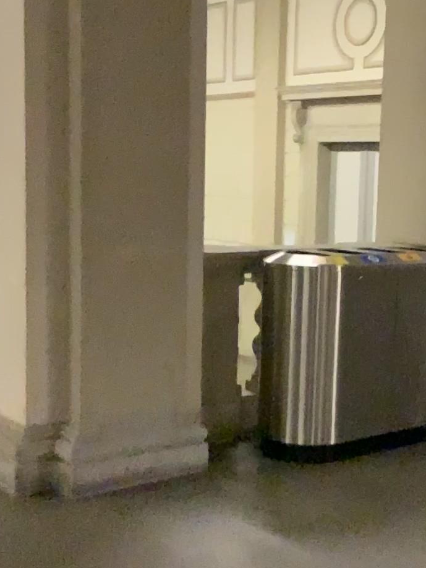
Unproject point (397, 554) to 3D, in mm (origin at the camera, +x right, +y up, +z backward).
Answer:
(697, -1022, -3684)

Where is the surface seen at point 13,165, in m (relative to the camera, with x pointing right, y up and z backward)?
(-0.84, 0.50, -4.28)

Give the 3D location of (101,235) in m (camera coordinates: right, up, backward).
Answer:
(-0.48, 0.21, -4.31)

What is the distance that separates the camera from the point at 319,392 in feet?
15.5

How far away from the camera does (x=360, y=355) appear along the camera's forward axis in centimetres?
492

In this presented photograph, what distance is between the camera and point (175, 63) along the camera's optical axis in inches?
175

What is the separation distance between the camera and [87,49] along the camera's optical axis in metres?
4.20

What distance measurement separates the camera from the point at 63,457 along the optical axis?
14.2 ft

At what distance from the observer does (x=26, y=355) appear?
4.33m

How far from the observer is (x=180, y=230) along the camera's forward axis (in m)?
4.56

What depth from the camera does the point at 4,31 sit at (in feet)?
14.0

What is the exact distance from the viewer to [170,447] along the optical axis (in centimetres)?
458
